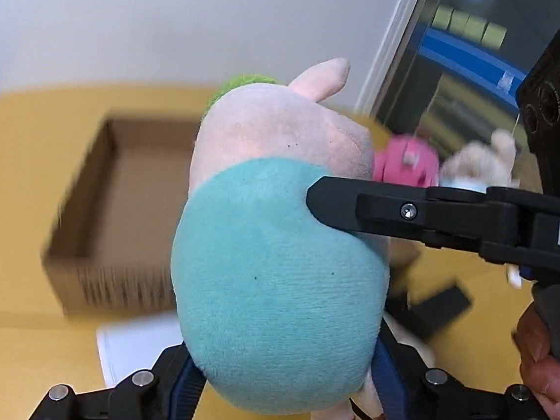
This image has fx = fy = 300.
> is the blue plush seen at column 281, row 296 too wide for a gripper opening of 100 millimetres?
no
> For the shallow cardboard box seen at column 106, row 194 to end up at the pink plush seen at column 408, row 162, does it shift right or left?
right
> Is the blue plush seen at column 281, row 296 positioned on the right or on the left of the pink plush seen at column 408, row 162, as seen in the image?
left
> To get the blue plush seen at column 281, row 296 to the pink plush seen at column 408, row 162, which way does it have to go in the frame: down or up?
up
